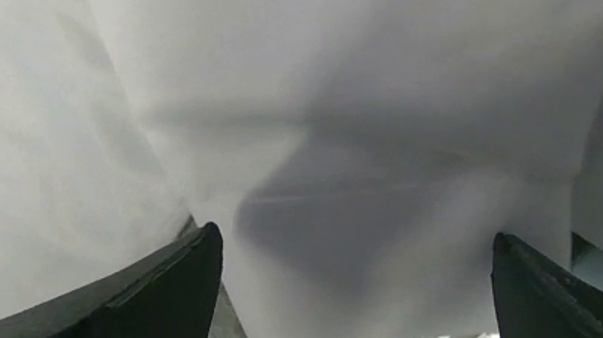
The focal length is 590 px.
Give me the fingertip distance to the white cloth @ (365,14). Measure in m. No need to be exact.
around 0.06 m
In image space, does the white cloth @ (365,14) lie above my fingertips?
yes
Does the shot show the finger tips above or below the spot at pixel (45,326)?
above
